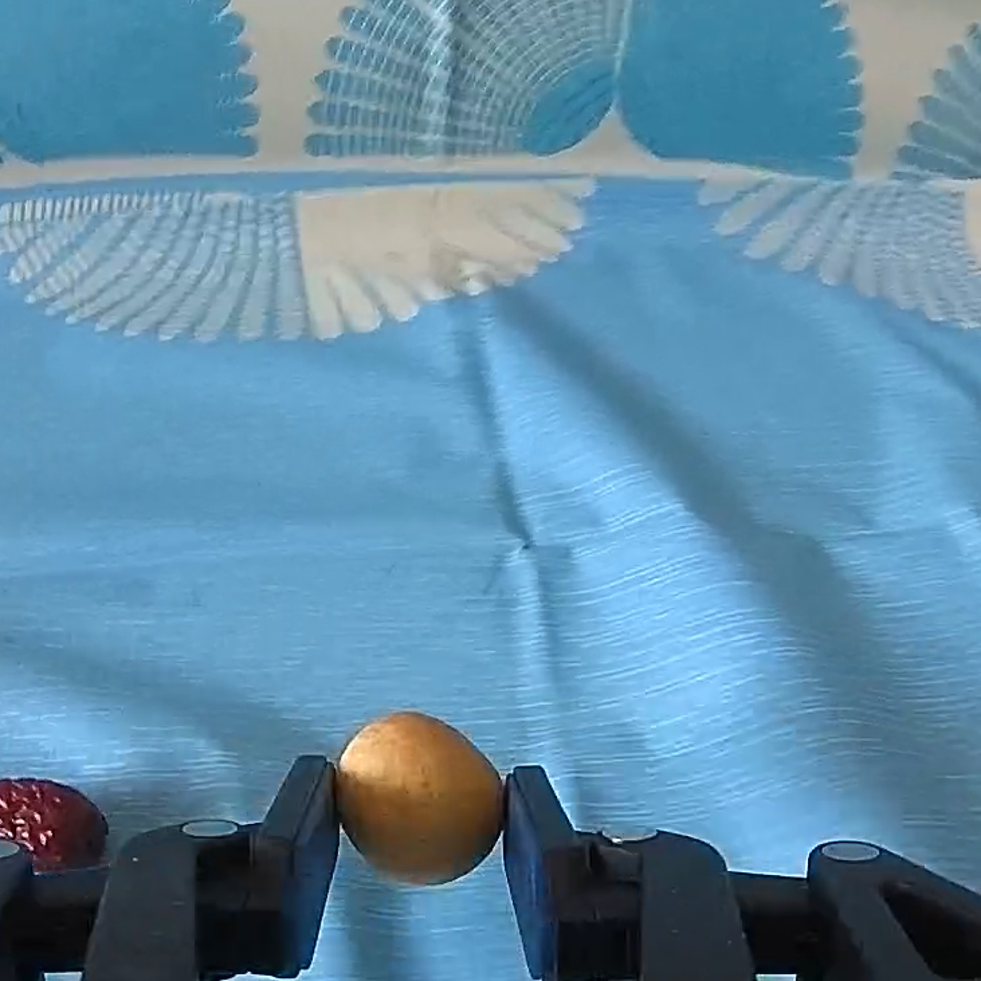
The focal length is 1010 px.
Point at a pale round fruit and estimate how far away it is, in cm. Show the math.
Pixel: (419, 800)
Edge pixels: (354, 736), (480, 862)
Span in pixels = sqrt((480 - 354)**2 + (862 - 736)**2) = 178 px
Real span ~ 2.3 cm
Depth = focal length * real span / span in pixels = 1010 * 2.3 / 178 = 13.1 cm
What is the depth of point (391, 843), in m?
0.125
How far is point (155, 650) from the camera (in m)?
0.238
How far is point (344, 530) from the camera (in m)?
0.268
